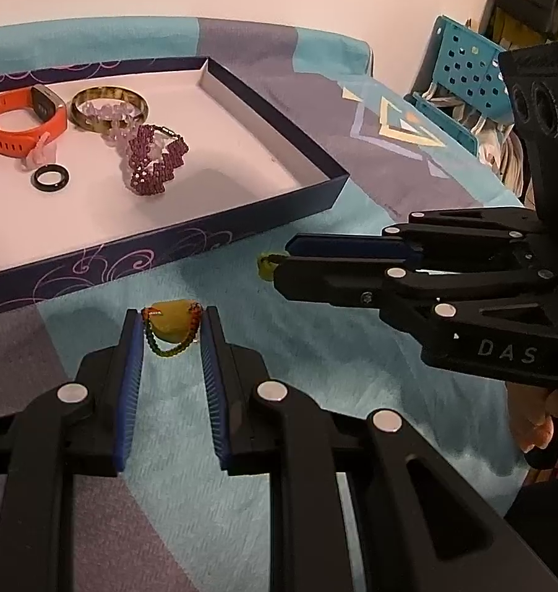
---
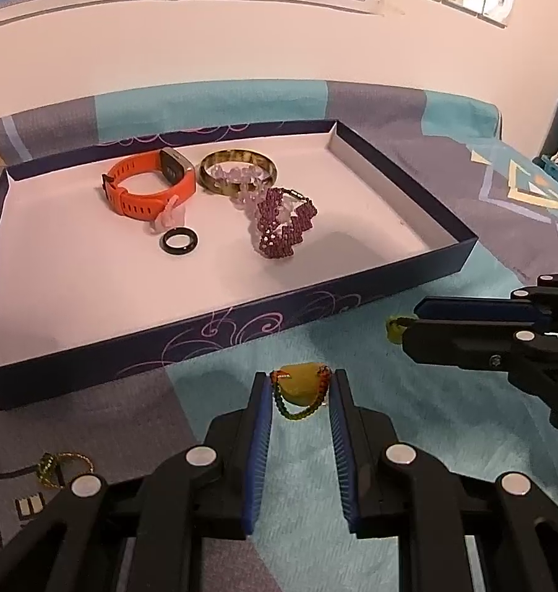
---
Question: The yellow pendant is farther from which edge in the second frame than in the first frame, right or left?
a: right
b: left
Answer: b

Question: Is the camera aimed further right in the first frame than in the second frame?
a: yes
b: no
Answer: a

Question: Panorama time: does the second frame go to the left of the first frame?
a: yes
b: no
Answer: a

